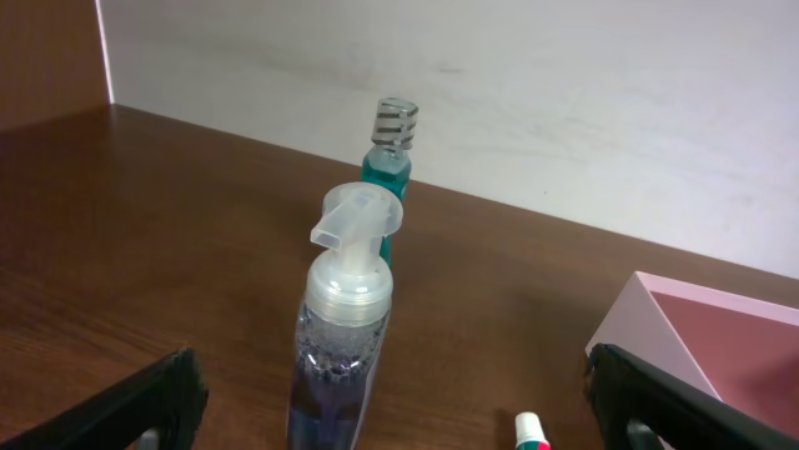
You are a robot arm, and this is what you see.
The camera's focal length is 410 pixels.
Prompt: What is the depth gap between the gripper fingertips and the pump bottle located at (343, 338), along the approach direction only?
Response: It's 0.062m.

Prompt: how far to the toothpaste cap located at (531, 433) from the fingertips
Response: Close to 0.217m.

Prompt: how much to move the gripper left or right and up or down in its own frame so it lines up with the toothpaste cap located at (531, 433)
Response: Move 0.087m to the right and 0.167m down.

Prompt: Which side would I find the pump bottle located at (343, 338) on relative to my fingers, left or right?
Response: left

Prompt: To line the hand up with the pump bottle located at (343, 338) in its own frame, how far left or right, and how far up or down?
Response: The gripper should go 0.023m to the left and 0.046m down.

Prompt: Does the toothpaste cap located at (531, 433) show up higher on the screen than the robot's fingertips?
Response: No.

